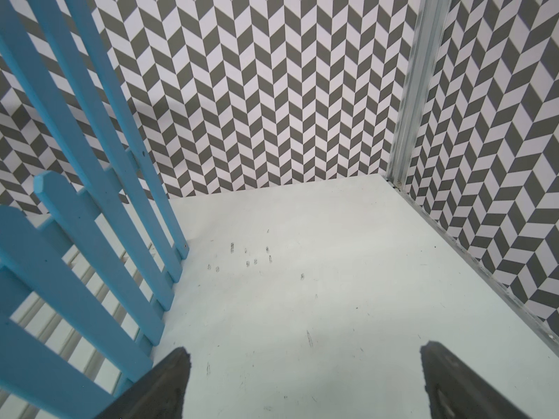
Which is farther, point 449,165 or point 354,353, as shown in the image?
point 449,165

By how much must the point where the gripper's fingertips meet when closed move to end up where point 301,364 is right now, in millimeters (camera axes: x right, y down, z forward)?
(12, 81, 122)

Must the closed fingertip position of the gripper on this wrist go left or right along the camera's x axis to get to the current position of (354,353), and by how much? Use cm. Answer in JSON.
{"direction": "right", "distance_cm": 6.4}

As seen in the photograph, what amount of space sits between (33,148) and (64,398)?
42.8 centimetres

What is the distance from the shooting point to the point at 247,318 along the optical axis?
0.833 ft

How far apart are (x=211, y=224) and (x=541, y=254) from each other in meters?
0.44

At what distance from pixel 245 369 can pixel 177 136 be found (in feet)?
1.19

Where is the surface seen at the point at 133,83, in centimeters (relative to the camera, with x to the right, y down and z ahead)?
(-22.3, -17.9, 37.4)

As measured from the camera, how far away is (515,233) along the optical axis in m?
0.29

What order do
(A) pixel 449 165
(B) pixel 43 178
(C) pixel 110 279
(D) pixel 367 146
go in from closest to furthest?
1. (B) pixel 43 178
2. (C) pixel 110 279
3. (A) pixel 449 165
4. (D) pixel 367 146

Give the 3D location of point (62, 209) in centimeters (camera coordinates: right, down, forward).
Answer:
(-12.8, 0.0, 14.4)

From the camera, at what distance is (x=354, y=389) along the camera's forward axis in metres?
0.20

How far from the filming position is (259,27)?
0.36 metres

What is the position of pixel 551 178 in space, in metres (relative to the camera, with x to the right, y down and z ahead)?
(0.301, -0.032, 0.247)

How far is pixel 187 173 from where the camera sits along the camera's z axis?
0.46 m

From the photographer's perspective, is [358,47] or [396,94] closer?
[358,47]

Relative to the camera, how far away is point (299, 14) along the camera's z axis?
0.36 m

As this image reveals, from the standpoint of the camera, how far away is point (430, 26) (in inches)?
14.63

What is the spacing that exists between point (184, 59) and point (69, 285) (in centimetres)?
34.2

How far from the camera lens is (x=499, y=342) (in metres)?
0.22

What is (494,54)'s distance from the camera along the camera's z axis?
29.6 centimetres

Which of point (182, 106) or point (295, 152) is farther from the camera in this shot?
point (295, 152)

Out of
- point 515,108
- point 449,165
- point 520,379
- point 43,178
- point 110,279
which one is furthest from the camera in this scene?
point 449,165

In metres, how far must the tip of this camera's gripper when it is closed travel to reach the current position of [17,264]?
0.14

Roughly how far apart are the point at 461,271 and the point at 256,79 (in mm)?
397

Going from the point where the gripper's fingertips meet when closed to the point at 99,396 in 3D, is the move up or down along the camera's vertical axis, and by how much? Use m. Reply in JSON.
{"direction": "down", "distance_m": 0.055}

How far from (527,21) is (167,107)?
1.583 ft
